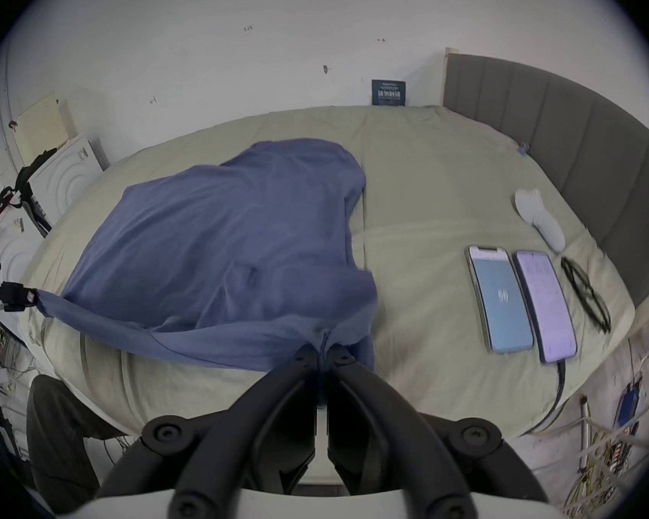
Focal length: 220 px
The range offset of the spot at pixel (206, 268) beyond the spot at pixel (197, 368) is 8.0 centimeters.
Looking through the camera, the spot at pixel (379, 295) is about 22.6 centimeters away.
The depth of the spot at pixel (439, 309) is 20.9 centimeters.
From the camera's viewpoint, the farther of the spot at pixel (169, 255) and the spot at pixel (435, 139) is the spot at pixel (435, 139).
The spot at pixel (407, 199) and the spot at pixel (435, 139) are 30.9 centimeters apart.
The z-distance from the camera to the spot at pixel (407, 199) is 31.8 centimeters.
